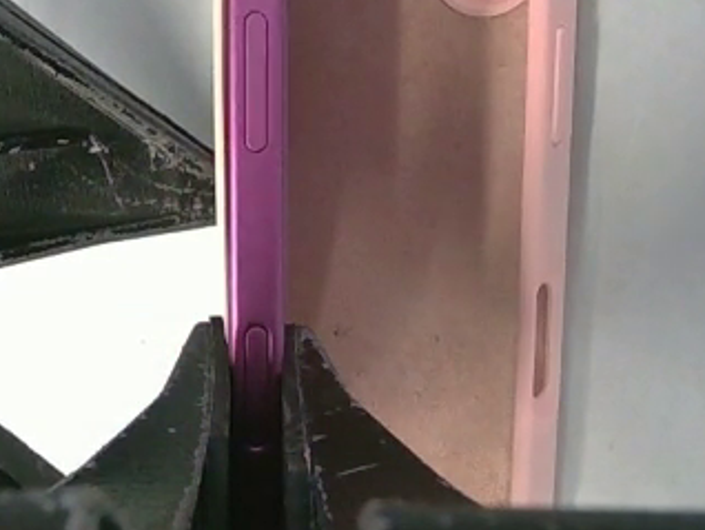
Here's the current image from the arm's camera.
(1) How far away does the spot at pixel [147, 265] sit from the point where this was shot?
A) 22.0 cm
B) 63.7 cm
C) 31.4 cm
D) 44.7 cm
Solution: A) 22.0 cm
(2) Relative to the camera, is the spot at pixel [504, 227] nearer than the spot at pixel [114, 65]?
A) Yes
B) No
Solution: A) Yes
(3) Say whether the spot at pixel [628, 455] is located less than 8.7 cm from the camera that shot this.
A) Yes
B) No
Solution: B) No
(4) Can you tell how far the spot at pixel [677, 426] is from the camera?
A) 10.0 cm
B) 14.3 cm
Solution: B) 14.3 cm
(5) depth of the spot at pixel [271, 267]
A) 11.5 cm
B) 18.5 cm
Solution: A) 11.5 cm
